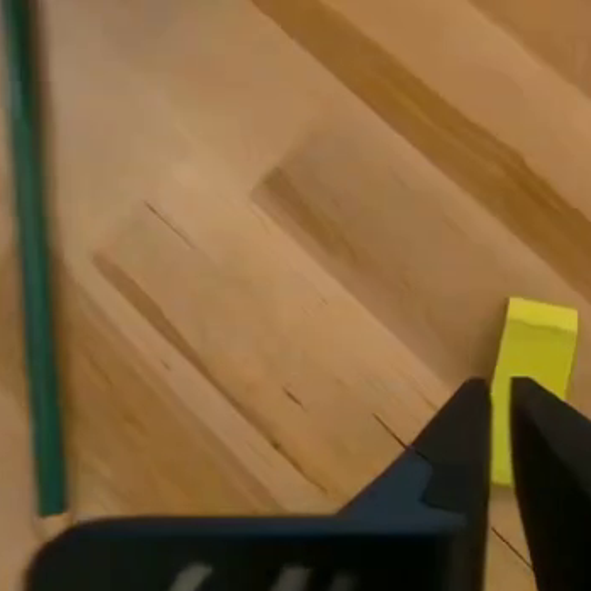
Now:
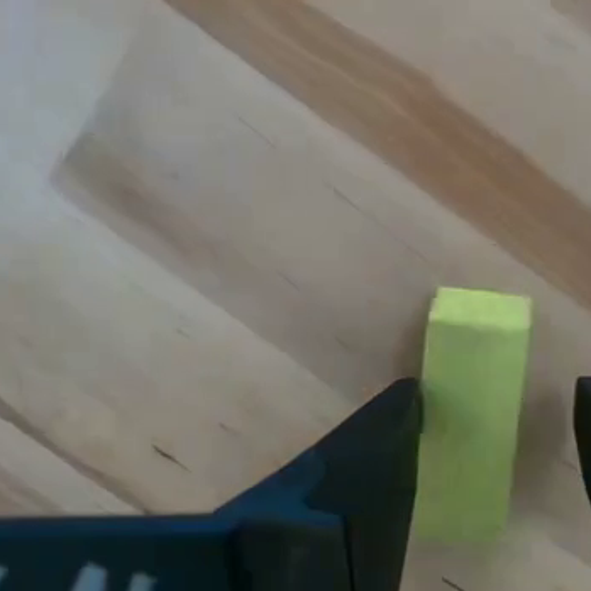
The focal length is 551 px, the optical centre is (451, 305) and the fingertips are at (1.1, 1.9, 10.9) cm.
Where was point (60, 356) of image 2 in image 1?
[233, 314]
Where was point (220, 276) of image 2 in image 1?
[356, 273]
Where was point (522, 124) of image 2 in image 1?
[583, 192]
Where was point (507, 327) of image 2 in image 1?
[561, 323]
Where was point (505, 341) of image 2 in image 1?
[559, 332]
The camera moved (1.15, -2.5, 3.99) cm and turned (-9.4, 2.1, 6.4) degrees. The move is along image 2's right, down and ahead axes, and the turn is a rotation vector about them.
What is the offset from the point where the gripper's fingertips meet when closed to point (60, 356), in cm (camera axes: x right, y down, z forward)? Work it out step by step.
In image 1: (233, 314)
Lens distortion: small
Without the rotation = (233, 314) rotated by (9.4, -2.1, -6.4) degrees = (205, 249)
Shift in x = 205 - 60 = 145 px
Pixels from centre = 205 - 451 = -246 px
Depth = (focal length * move right - pixels from centre * move ahead) / shift = (551 * 1.15 - (-246) * 3.99) / 145 = (633.65 - (-981.54)) / 145 = 1615.19 / 145 = 11.1 cm
Right of the camera ≈ -8.0 cm
Down from the camera ≈ 1.0 cm
Offset = (right, down, depth) - fingertips = (-8.0, 1.0, 11.1) - (1.1, 1.9, 10.9) = (-9.1, -0.9, 0.2) cm
Would the fingertips close on that exact spot? no
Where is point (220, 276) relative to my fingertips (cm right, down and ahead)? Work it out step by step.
In image 1: (356, 273)
Lens distortion: small
Without the rotation = (356, 273) rotated by (9.4, -2.1, -6.4) degrees = (325, 193)
Shift in x = 325 - 220 = 105 px
Pixels from centre = 325 - 451 = -126 px
Depth = (focal length * move right - pixels from centre * move ahead) / shift = (551 * 1.15 - (-126) * 3.99) / 105 = (633.65 - (-502.74)) / 105 = 1136.39 / 105 = 10.8 cm
Right of the camera = (x - centre x) * depth / focal length = (220 - 451) * 10.8 / 551 = -4.5 cm
Down from the camera = (y - centre y) * depth / focal length = (276 - 305) * 10.8 / 551 = -0.6 cm
Offset = (right, down, depth) - fingertips = (-4.5, -0.6, 10.8) - (1.1, 1.9, 10.9) = (-5.6, -2.5, -0.1) cm
Would the fingertips close on that exact spot? no
